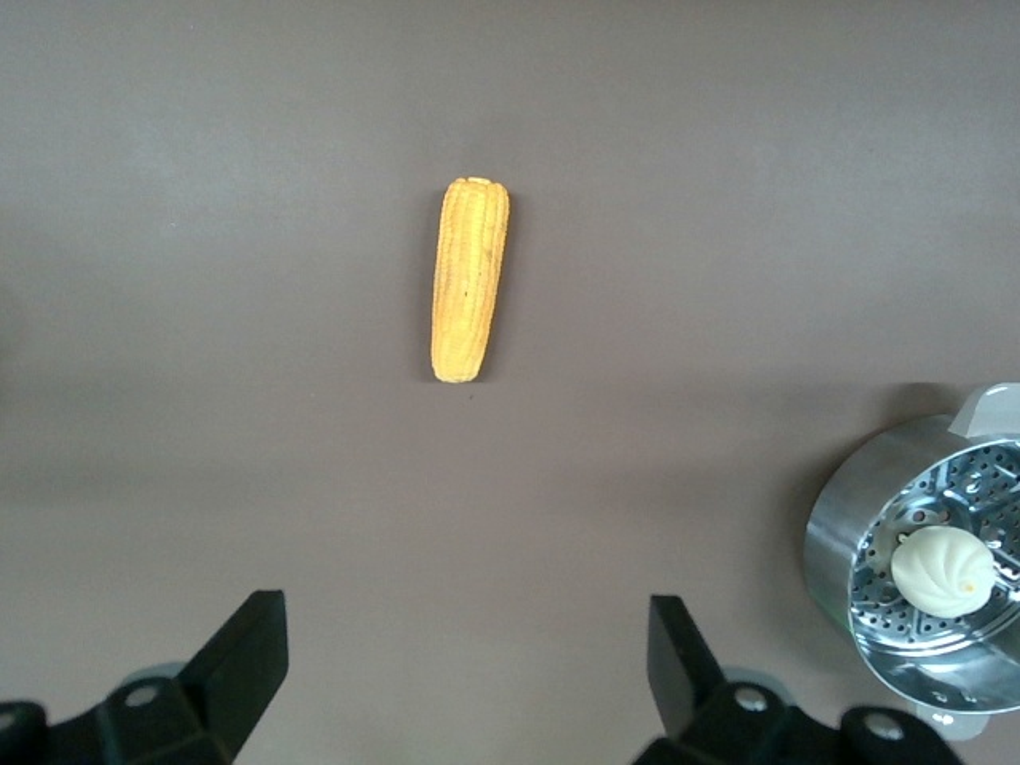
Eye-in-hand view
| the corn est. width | 46 millimetres |
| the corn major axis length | 154 millimetres |
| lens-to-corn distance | 449 millimetres |
